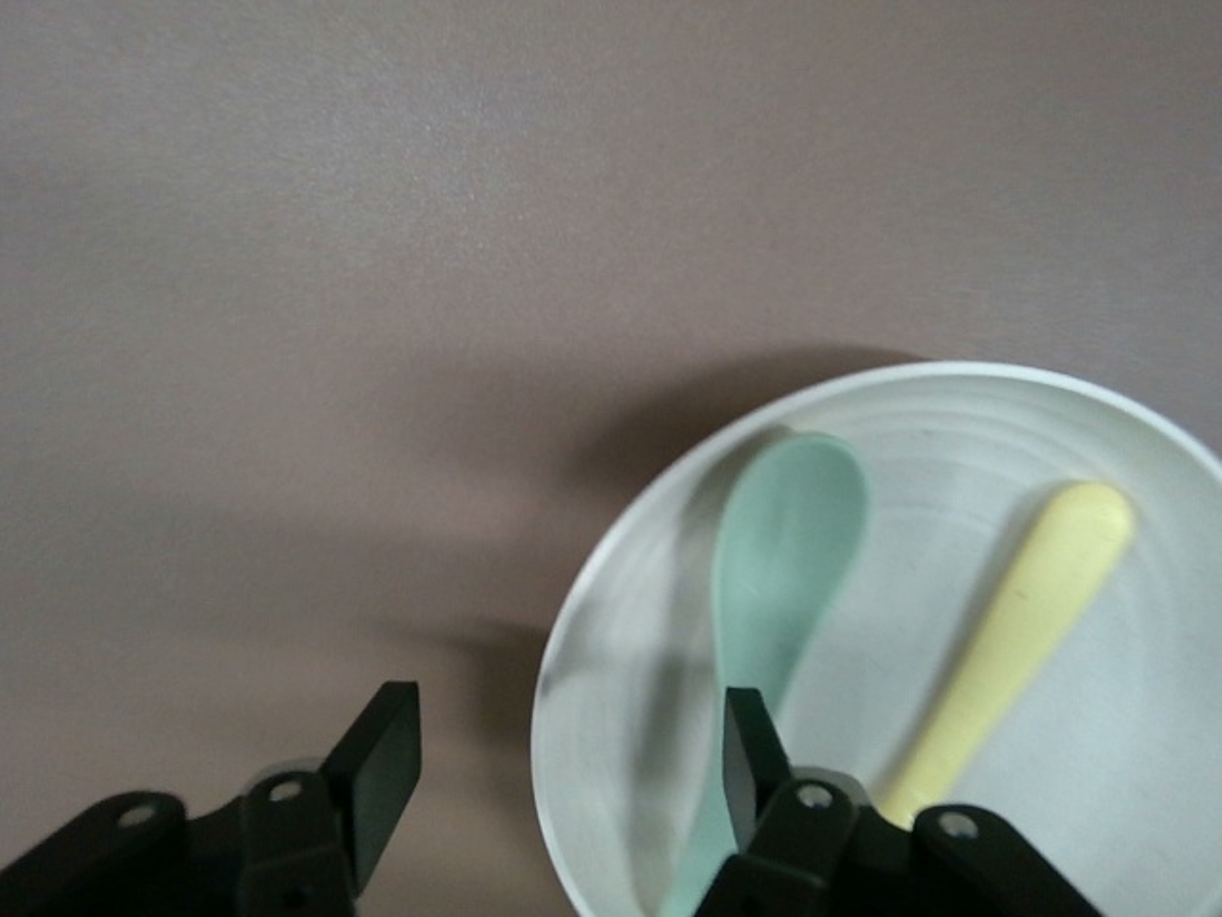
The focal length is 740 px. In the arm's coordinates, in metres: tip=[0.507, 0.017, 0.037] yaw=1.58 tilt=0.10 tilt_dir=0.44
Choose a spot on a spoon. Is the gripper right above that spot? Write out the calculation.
Spoon: at (1079, 535)
Where the gripper would land: (572, 684)
Gap right in the picture ≈ 0.133 m
Gap up in the picture ≈ 0.036 m
Picture right, in the arm's axes = (cos(yaw), sin(yaw)) = (cos(1.58), sin(1.58)) = (-0.009, 1.000)
Picture up, in the arm's axes = (-sin(yaw), cos(yaw)) = (-1.000, -0.009)
Move = gap right × picture right + gap up × picture up = 0.133 × (-0.009, 1.000) + 0.036 × (-1.000, -0.009) = (-0.037, 0.133) m
New position = tip + move = (0.507, 0.017) + (-0.037, 0.133) = (0.470, 0.150) m
Length of the move = √((-0.037)² + 0.133²) = 0.138 m
Lined up (within 0.02 m)? 0.138 ≥ 0.02, so no
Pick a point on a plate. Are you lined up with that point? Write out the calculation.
Plate: at (1100, 765)
Where the gripper would land: (572, 684)
Gap right in the picture ≈ 0.154 m
Gap up in the picture ≈ -0.037 m
Picture right, in the arm's axes = (cos(yaw), sin(yaw)) = (cos(1.58), sin(1.58)) = (-0.009, 1.000)
Picture up, in the arm's axes = (-sin(yaw), cos(yaw)) = (-1.000, -0.009)
Move = gap right × picture right + gap up × picture up = 0.154 × (-0.009, 1.000) + (-0.037) × (-1.000, -0.009) = (0.036, 0.154) m
New position = tip + move = (0.507, 0.017) + (0.036, 0.154) = (0.543, 0.171) m
Length of the move = √(0.036² + 0.154²) = 0.158 m
Lined up (within 0.02 m)? 0.158 ≥ 0.02, so no
